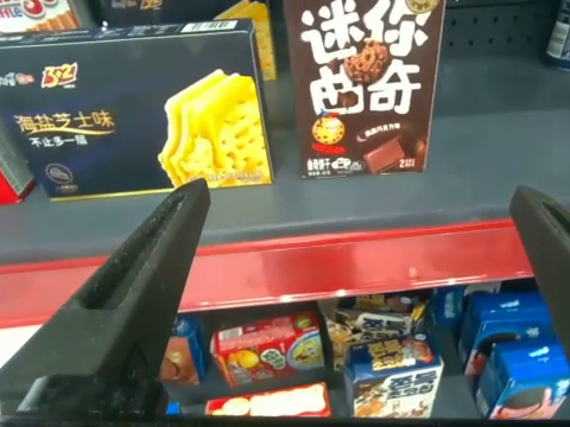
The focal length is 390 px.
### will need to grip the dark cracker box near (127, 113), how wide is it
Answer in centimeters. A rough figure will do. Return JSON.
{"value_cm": 11}

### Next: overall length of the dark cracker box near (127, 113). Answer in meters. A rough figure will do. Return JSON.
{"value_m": 0.16}

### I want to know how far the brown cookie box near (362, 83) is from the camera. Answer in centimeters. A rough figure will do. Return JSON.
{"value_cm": 24}

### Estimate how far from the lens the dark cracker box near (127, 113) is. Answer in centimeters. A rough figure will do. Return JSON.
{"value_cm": 24}

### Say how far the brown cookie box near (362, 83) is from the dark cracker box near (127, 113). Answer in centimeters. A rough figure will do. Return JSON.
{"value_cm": 14}

